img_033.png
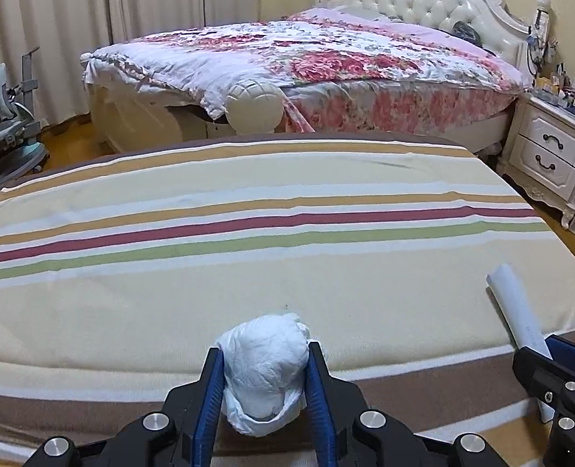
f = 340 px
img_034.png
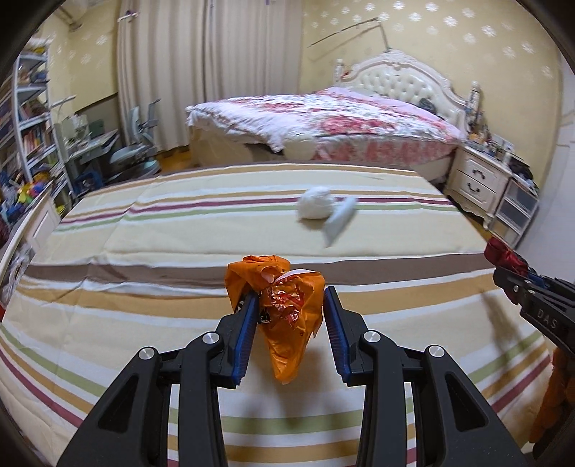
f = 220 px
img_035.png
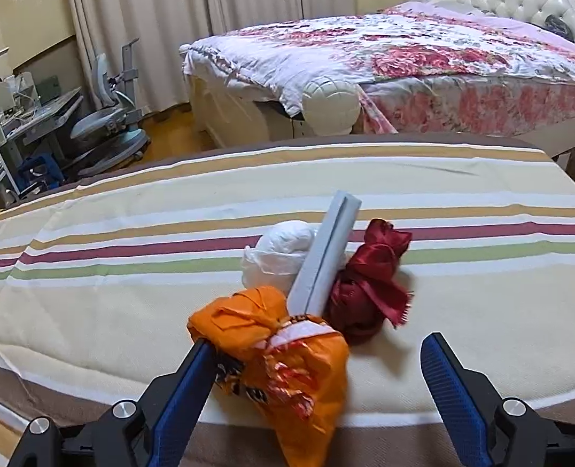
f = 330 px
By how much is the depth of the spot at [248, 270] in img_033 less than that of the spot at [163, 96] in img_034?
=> 1.654 m.
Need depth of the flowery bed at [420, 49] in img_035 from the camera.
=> About 0.632 m.
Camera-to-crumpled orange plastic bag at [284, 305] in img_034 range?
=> About 0.102 m.
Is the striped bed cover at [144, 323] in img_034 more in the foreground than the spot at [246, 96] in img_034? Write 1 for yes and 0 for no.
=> 1
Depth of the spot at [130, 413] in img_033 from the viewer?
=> About 0.117 m.
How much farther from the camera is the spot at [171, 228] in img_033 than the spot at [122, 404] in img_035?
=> 0.143 m.
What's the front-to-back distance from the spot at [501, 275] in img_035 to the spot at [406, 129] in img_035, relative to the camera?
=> About 0.436 m.
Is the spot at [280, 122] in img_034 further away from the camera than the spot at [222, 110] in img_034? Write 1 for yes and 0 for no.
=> 0
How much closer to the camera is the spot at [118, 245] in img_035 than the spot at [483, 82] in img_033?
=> 0.807 m.
